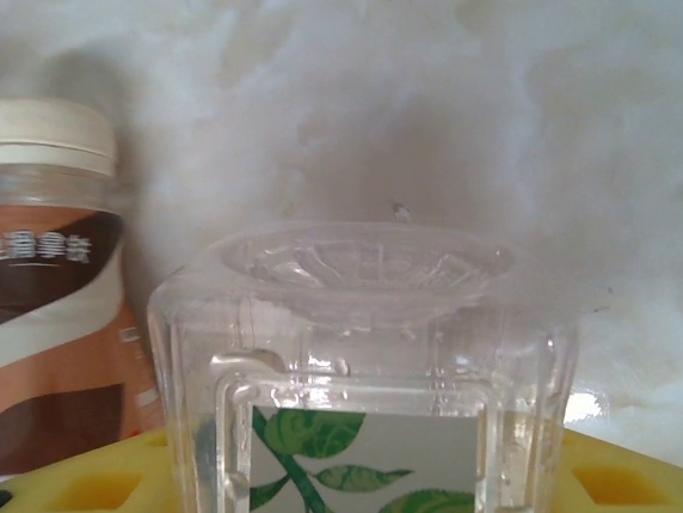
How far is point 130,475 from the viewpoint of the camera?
0.070m

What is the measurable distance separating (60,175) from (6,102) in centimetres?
2.2

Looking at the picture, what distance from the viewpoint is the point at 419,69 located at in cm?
13.0

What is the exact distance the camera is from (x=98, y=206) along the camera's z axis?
12.7cm

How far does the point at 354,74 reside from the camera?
133mm

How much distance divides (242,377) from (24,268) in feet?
0.277

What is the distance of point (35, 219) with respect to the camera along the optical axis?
0.116 m

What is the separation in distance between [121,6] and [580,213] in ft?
0.480

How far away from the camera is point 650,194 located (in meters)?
0.124

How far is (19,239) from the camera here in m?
0.115

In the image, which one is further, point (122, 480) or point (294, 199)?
point (294, 199)

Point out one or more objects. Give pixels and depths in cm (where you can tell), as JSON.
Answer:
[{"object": "clear green-leaf-labelled bottle", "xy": [367, 390]}, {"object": "brown-labelled bottle", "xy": [44, 318], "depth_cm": 11.4}]

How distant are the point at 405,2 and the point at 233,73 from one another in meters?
0.053

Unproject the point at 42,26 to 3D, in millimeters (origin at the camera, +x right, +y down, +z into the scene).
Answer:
(-92, -70, 146)

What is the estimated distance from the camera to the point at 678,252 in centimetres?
12.5

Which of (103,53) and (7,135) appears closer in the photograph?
(7,135)

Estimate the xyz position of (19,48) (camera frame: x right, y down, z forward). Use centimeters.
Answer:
(-10.0, -6.4, 14.8)

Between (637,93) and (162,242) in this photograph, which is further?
(162,242)
